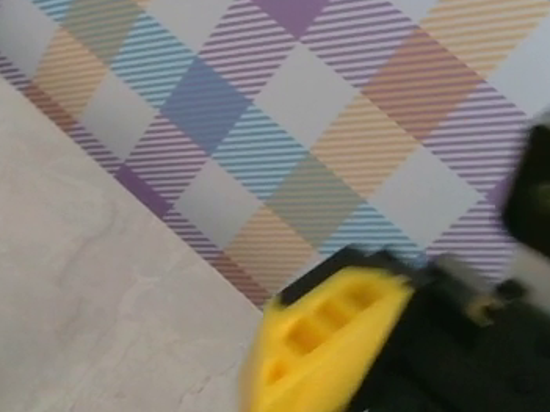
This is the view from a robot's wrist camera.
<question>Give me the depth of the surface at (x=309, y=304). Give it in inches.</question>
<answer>7</answer>
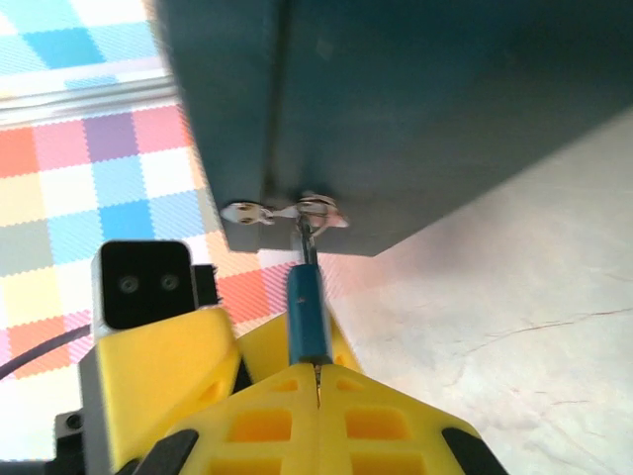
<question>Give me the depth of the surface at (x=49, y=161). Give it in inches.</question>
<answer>28</answer>
